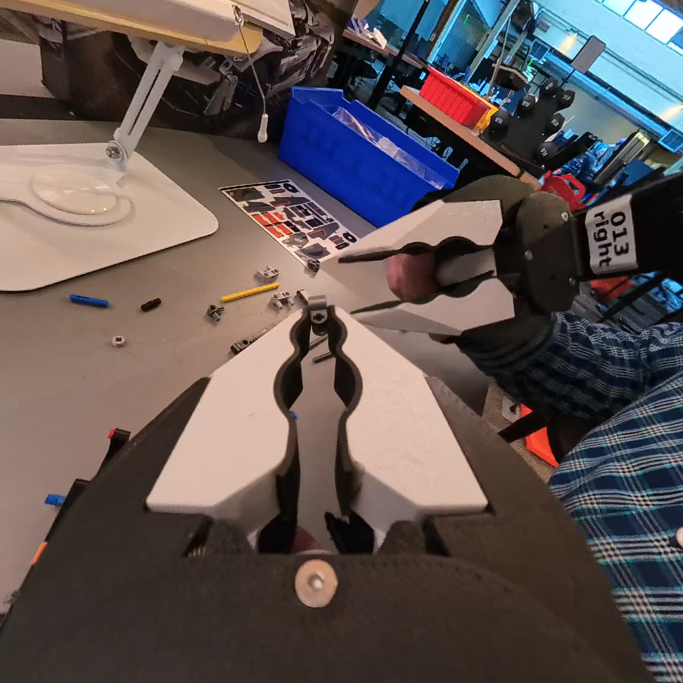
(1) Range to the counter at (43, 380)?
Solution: About 196 mm.
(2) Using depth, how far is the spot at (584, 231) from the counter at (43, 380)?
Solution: My estimate is 345 mm.
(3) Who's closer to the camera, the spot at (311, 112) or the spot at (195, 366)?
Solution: That's the spot at (195, 366).
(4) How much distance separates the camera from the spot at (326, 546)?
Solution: It's roughly 217 mm from the lens.
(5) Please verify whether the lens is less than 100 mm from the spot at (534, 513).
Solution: Yes
